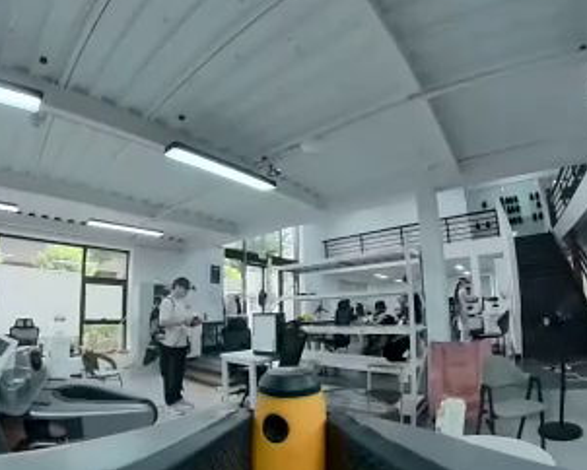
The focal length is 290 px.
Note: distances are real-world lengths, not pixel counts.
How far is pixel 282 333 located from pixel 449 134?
2.65m

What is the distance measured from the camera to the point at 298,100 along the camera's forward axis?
2.33 m

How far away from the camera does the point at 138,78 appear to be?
1951 mm

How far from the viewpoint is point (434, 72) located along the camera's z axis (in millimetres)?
1960

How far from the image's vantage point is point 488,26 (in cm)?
148.7

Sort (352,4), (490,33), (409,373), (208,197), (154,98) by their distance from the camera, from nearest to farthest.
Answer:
1. (352,4)
2. (490,33)
3. (154,98)
4. (409,373)
5. (208,197)

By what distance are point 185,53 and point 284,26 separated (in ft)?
2.23

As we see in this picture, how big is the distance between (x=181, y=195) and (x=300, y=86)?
8.633 feet

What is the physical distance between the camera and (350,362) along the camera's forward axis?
3257 millimetres

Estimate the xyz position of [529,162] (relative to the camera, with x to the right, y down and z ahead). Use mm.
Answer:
(2573, -862, 2741)

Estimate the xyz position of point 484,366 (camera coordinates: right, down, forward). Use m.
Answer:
(1.595, 1.046, 2.039)

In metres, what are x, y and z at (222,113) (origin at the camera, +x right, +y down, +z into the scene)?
(-0.607, -1.061, 2.468)

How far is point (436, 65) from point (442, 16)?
1.391 ft

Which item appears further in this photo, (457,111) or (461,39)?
(457,111)

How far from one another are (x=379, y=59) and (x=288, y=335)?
2.62m

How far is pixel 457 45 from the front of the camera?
168.5cm

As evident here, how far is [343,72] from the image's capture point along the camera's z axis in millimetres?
2040

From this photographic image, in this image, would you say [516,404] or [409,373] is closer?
[516,404]

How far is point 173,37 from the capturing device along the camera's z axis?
1.66 metres

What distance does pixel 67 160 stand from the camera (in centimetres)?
288.0

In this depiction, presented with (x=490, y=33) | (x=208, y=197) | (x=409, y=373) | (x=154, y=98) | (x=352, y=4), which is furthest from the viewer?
(x=208, y=197)

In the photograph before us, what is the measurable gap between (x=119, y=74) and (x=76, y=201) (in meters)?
2.43

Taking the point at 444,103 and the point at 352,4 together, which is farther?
the point at 444,103
